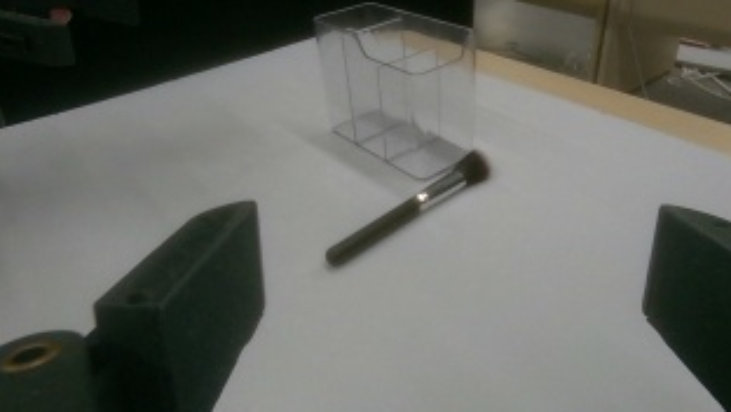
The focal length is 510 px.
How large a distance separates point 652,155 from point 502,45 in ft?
7.230

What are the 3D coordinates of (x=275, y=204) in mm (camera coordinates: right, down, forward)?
(-65, -1, 378)

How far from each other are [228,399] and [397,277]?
4.42 inches

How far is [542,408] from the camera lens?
22.8 cm

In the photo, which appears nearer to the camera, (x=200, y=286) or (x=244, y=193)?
(x=200, y=286)

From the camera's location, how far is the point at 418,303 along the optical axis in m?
0.288

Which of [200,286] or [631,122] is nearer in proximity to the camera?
[200,286]

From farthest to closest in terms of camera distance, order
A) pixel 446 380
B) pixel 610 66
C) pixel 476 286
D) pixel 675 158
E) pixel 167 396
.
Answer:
1. pixel 610 66
2. pixel 675 158
3. pixel 476 286
4. pixel 446 380
5. pixel 167 396

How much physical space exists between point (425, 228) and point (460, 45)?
14.0 centimetres

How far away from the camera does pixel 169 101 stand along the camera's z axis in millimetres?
540

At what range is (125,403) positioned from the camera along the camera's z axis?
0.070m

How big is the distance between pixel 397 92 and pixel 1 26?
0.751ft

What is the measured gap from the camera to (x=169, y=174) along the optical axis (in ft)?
1.394

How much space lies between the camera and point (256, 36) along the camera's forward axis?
96.4cm

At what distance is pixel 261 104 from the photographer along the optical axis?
520 mm

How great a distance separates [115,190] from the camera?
0.413 metres

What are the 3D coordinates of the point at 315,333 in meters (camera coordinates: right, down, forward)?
(-0.027, 0.069, 0.279)

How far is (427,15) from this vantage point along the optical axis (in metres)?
1.327

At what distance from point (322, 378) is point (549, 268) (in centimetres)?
14.6

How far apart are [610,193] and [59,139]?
0.482 metres

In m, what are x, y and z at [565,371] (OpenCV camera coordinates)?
(0.098, 0.081, 0.243)

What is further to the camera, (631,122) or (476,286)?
(631,122)

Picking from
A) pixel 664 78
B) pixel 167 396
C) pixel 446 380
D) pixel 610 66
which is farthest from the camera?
pixel 664 78
